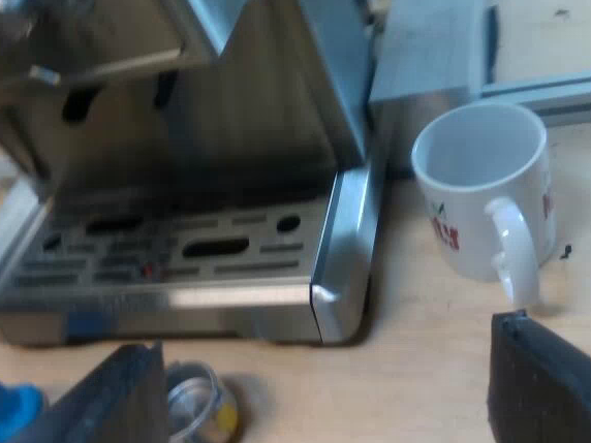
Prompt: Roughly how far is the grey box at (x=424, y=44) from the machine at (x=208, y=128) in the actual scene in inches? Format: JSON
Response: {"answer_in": 7.4}

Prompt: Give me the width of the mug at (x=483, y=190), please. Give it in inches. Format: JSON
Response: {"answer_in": 3.1}

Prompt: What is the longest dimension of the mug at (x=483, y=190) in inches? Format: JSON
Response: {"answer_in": 4.7}

